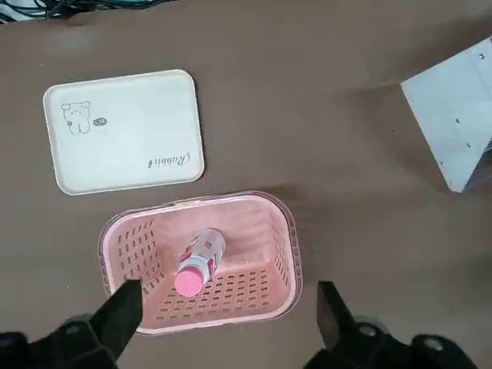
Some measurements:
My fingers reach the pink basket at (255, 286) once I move 1.7 cm to the right, 17.5 cm down and 36.9 cm forward.
